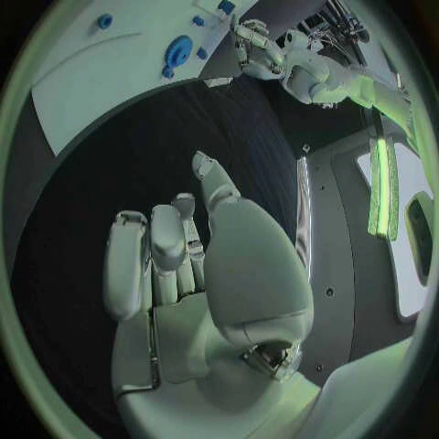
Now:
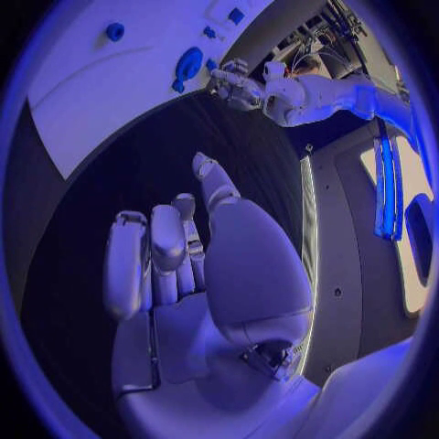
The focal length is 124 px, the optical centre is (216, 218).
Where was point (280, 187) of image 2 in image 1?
[275, 186]
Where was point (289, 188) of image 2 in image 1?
[284, 187]
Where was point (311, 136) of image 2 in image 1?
[309, 137]
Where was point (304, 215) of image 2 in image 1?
[298, 215]
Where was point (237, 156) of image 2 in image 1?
[232, 151]
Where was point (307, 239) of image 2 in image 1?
[302, 239]
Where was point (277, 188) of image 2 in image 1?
[272, 186]
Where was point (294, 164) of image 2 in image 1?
[290, 164]
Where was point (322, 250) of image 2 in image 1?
[316, 250]
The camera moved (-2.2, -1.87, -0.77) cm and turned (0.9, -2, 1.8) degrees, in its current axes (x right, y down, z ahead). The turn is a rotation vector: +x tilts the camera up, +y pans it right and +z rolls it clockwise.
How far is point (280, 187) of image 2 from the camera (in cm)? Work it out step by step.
In image 1: (275, 186)
Lens distortion: too large to triangulate
Depth ≈ 135.0 cm
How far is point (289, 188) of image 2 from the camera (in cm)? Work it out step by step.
In image 1: (284, 187)
Lens distortion: too large to triangulate
Depth ≈ 153.8 cm
